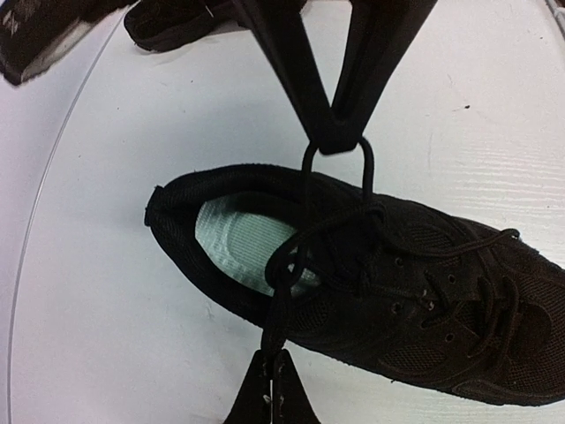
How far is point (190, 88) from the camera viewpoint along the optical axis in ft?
1.043

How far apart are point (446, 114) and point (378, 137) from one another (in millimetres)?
62

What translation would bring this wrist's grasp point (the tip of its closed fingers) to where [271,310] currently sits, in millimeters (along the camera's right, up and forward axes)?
(-2, 8, 28)

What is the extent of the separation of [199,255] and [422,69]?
0.785 feet

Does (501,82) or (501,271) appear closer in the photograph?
(501,271)

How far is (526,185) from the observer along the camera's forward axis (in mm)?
171

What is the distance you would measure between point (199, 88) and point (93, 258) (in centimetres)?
22.7

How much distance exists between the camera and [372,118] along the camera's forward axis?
230mm

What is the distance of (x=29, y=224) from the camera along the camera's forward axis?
386 mm

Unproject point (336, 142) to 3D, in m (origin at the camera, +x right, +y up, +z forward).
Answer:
(0.024, 0.024, 0.112)

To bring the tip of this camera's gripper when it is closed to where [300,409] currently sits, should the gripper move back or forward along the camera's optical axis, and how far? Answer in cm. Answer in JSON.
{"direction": "back", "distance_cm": 3.4}

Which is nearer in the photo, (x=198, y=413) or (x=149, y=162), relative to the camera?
(x=198, y=413)

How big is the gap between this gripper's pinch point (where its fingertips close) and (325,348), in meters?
0.034

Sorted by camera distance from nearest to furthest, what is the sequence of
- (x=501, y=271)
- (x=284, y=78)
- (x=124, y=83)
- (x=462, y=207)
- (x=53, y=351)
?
(x=284, y=78) < (x=501, y=271) < (x=462, y=207) < (x=53, y=351) < (x=124, y=83)

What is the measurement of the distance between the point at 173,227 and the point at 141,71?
0.350 m

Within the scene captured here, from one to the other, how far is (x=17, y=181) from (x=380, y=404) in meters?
0.597

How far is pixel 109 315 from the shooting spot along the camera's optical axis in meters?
0.267

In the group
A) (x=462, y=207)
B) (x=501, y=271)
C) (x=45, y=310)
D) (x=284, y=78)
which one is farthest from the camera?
(x=45, y=310)

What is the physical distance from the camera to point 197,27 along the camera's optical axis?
0.322 m

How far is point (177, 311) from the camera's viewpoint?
24.0 centimetres

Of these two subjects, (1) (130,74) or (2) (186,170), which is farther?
(1) (130,74)

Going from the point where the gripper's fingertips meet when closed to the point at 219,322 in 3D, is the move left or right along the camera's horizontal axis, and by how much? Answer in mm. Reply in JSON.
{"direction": "left", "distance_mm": 45}

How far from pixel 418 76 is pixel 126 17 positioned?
39.0 centimetres

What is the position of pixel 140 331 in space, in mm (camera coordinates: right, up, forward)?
(-126, -118, 248)

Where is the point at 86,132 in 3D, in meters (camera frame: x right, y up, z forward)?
(-0.283, 0.110, 0.381)

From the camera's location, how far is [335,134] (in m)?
0.109

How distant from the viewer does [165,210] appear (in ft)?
0.429
